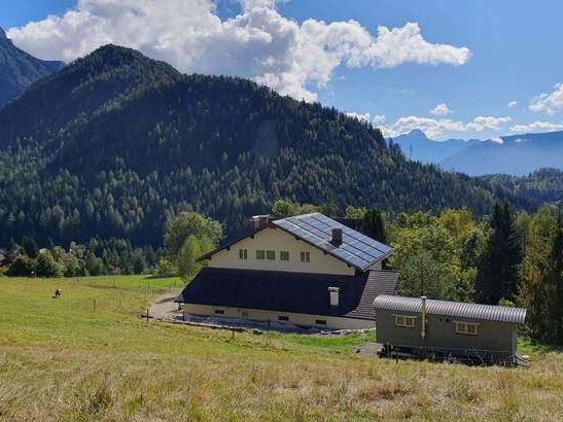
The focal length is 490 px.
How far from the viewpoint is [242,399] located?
951 centimetres

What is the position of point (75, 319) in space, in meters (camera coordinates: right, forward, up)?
(-12.68, 29.80, -6.70)

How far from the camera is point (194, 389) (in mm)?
10049

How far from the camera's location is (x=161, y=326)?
102 ft

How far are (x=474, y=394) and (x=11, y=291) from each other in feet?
149

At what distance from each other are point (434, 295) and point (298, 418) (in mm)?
35263

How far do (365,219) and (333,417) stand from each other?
58349mm

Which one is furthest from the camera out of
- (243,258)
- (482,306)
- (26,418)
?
(243,258)

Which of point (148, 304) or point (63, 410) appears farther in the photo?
point (148, 304)

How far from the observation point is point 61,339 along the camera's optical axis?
22.5 metres

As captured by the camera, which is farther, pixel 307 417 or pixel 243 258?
pixel 243 258

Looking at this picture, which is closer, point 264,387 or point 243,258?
point 264,387

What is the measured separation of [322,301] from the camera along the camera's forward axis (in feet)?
124

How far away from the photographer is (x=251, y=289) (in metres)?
41.0

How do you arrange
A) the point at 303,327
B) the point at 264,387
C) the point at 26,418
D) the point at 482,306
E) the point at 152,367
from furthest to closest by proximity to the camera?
the point at 303,327 → the point at 482,306 → the point at 152,367 → the point at 264,387 → the point at 26,418

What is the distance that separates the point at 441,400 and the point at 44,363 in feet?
34.5

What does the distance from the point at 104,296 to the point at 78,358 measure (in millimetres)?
33356

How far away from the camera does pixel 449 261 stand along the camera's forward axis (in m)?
57.0

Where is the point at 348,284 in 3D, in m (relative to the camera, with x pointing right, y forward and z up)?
(5.39, 39.25, -5.94)

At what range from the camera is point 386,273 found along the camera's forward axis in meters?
43.0

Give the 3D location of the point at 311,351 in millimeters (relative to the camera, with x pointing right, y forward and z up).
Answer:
(1545, 25221, -7289)

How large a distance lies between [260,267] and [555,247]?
2303cm

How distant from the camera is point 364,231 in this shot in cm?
6576
